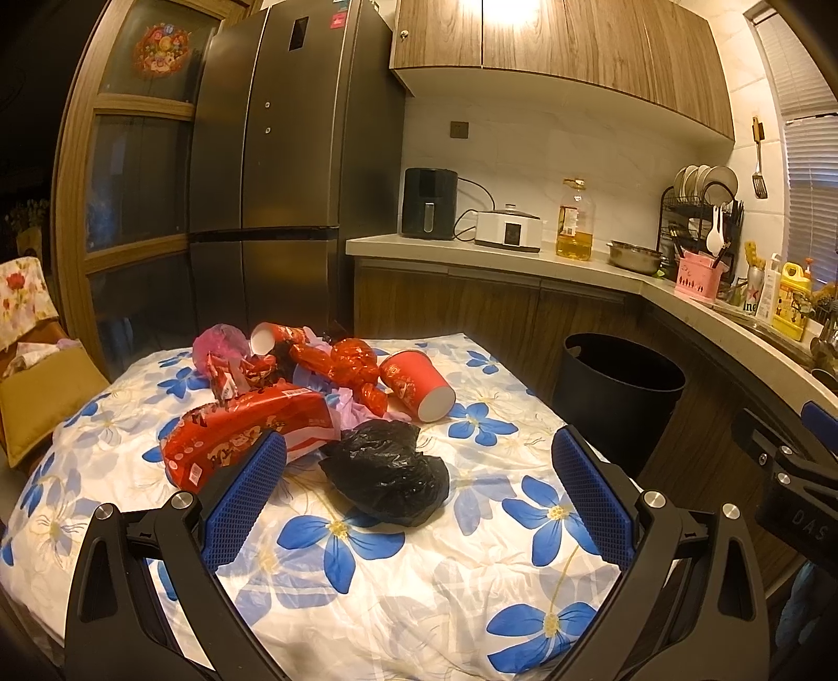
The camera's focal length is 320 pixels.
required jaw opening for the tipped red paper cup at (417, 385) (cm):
6
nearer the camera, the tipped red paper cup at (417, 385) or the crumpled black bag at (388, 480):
crumpled black bag
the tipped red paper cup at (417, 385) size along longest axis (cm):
10
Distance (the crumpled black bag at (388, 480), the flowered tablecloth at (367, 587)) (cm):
9
